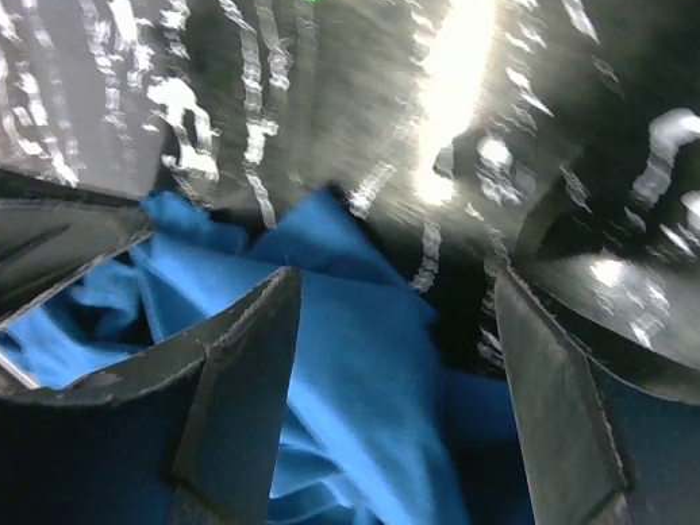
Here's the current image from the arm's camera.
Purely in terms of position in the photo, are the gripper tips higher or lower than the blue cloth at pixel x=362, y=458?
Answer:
In the photo, the gripper tips appear higher than the blue cloth at pixel x=362, y=458.
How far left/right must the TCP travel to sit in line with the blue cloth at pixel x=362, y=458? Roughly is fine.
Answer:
Left by 1 centimetre.
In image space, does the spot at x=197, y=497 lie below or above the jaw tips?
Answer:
In the image, the spot at x=197, y=497 is below the jaw tips.
